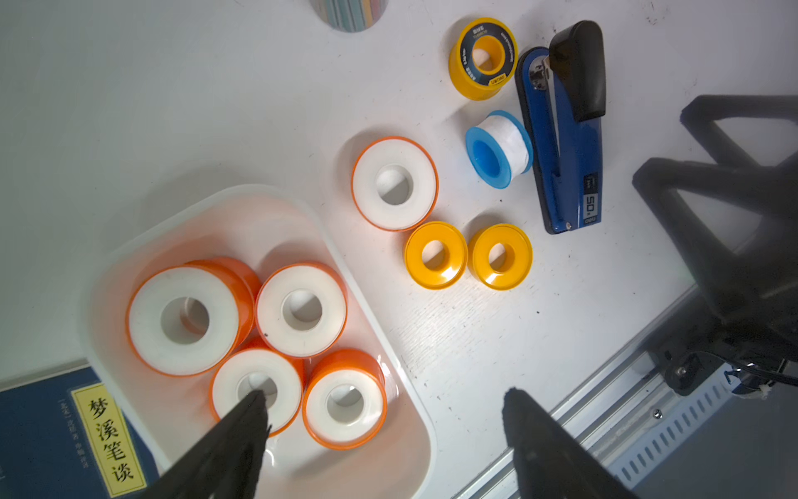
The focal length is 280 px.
The breadth of the orange-rimmed roll at (345, 402) is about 0.068 m.
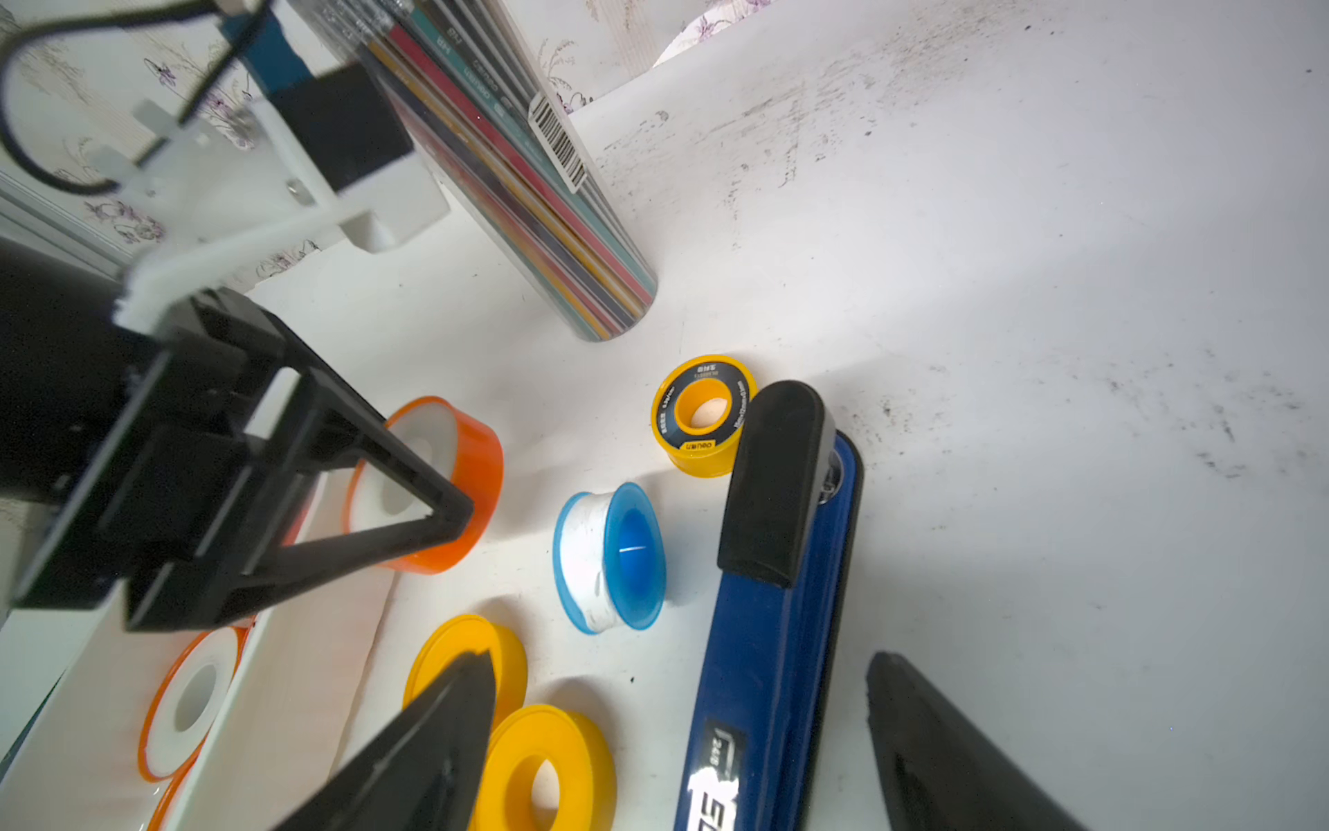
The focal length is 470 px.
The breadth of the blue-white roll at (606, 532) is about 0.047 m.
